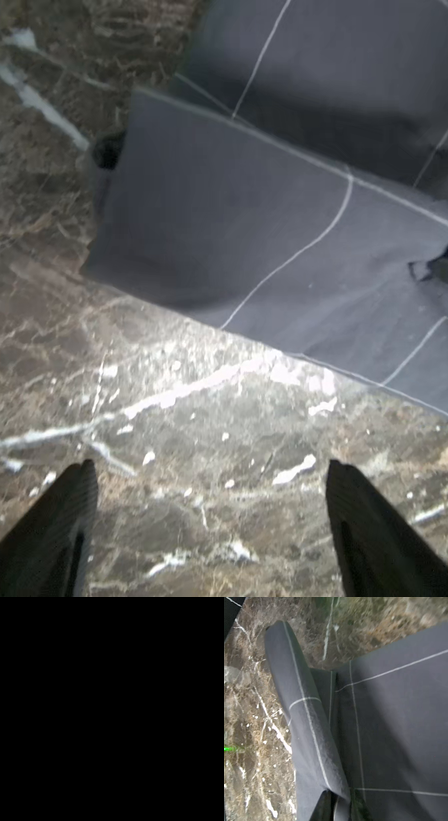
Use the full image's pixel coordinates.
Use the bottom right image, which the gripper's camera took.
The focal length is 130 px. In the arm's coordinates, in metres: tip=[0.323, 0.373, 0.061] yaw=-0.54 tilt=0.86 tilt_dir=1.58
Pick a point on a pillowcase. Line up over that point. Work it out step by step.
Pillowcase: pixel (418, 730)
Spot straight below the gripper: (356, 785)
Offset right in the image: about 0.053 m
Offset up in the image: about 0.041 m
Image right, in the arm's axes = (cos(yaw), sin(yaw)) = (cos(-0.54), sin(-0.54)) = (0.858, -0.514)
Image up, in the arm's axes = (-sin(yaw), cos(yaw)) = (0.514, 0.858)
Move = offset right * image right + offset up * image up = 0.053 * (0.858, -0.514) + 0.041 * (0.514, 0.858) = (0.067, 0.008) m
Target = tip + move = (0.323, 0.373) + (0.067, 0.008) = (0.390, 0.381) m
Distance to move = sqrt(0.067^2 + 0.008^2) = 0.067 m
Lined up before the move (within 0.02 m)? 0.067 >= 0.02, so no
